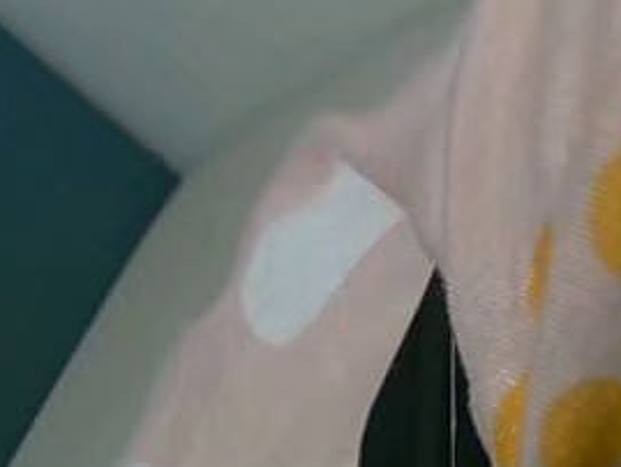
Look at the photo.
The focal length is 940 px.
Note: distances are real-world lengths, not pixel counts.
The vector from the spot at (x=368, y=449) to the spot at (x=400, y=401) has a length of 0.4 centimetres.
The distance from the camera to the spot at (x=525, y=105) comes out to 7.1 centimetres.
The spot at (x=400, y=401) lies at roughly 7.8 centimetres from the camera.
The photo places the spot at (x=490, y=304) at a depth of 6.8 centimetres.
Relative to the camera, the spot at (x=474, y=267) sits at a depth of 7.1 centimetres.
